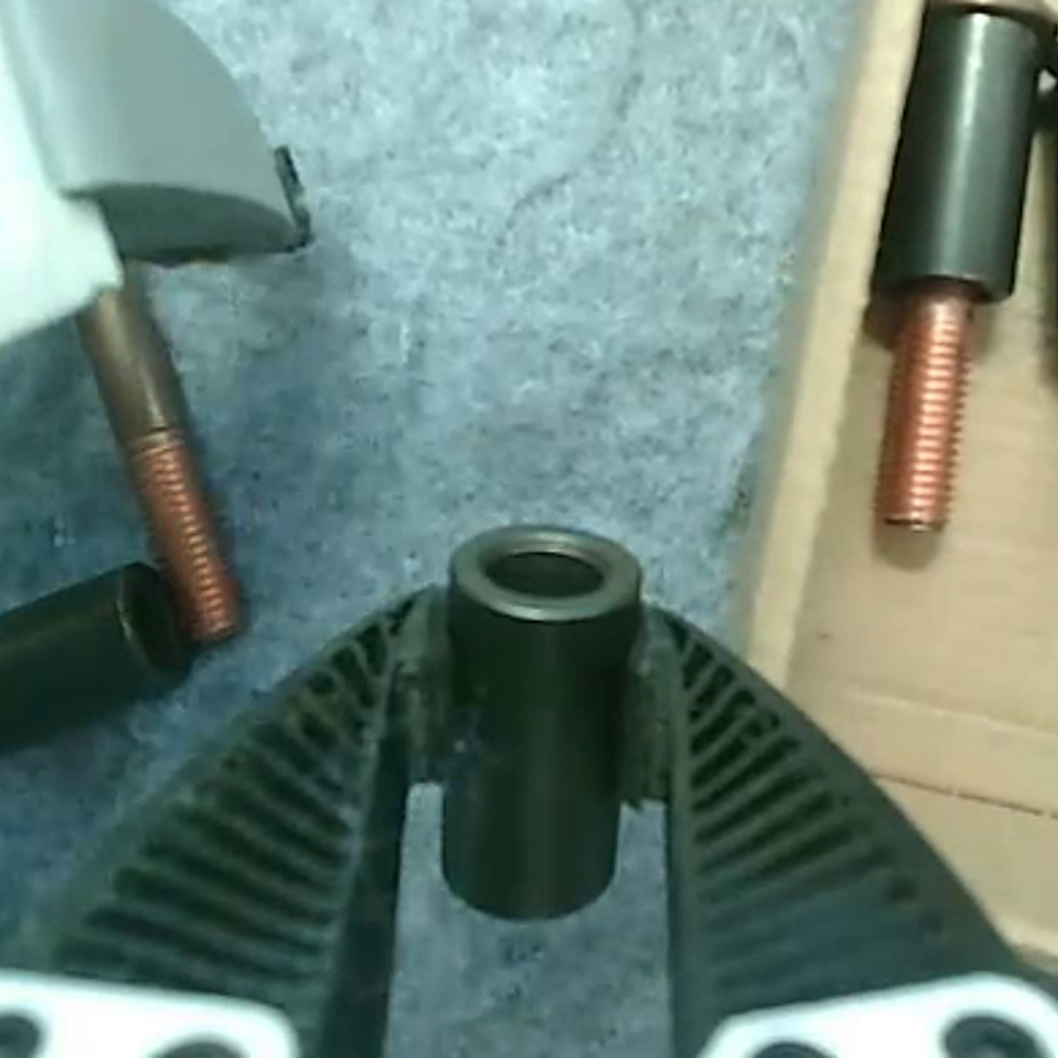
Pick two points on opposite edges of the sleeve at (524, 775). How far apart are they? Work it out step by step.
Actual span ~ 3.9 cm
Edges: (511, 916), (549, 529)
Apparent span = sqrt((549 - 511)**2 + (916 - 529)**2) = 389 px
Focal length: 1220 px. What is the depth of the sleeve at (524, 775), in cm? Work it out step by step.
Distance from the camera = focal length * actual span / apparent span = 1220 * 3.9 / 389 = 12.2 cm
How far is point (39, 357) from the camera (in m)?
0.178
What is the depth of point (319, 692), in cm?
10.7
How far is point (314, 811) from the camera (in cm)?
9.3
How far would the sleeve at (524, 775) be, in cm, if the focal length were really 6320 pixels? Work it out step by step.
Distance from the camera = focal length * actual span / apparent span = 6320 * 3.9 / 389 = 63.4 cm
